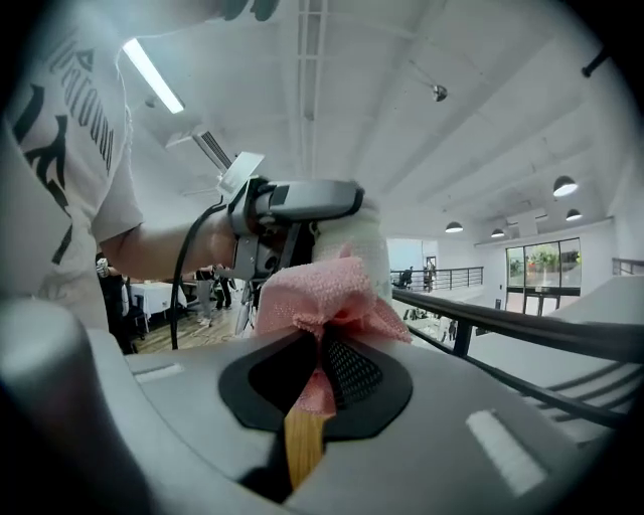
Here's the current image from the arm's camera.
How far is the pink cloth seen at (320, 291) from where the picture was taken in metres? Leave out the unit. Answer: 0.10
i need the depth for the point at (362, 207)
(Unit: metres) Leave out the unit. Answer: 0.13
From the camera's point of view, which is nearer: the point at (348, 172) or the point at (257, 188)? Answer: point at (257, 188)
Does the point at (411, 201) sit beyond the 7.5 metres mark from the camera? Answer: no
